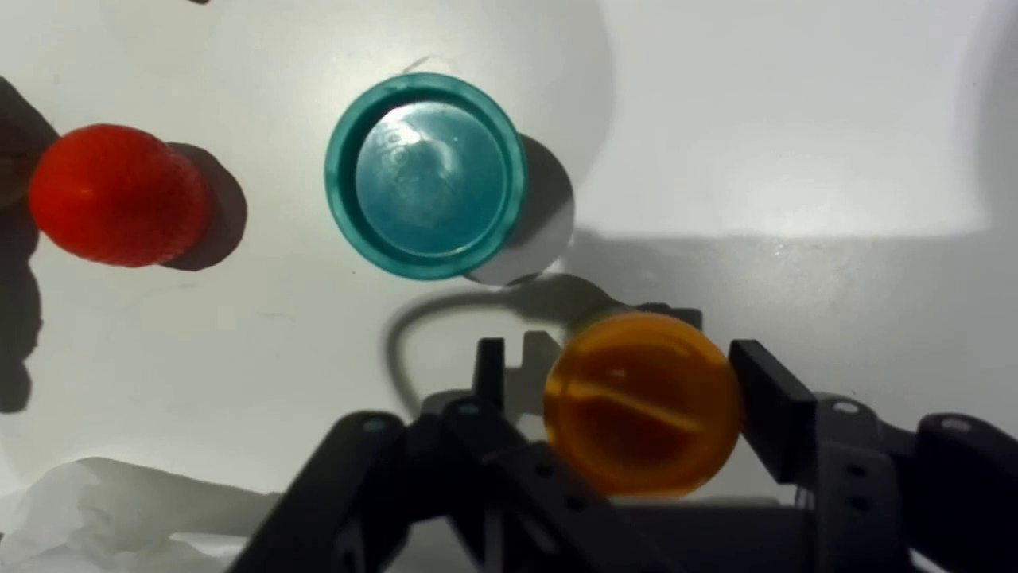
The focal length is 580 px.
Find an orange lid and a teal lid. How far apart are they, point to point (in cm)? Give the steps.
Orange lid: pixel (641, 388), depth ≈ 15.0 cm
Teal lid: pixel (425, 160), depth ≈ 14.8 cm
Offset in the image plane ≈ 8.0 cm
Depth offset = 15.0 - 14.8 = 0.2 cm
Total distance = √(offset in the image plane² + depth offset²) = √(8.0² + 0.2²) = 8.0 cm
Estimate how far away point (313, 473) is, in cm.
10.0
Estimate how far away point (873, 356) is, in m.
0.201
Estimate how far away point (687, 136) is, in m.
0.191
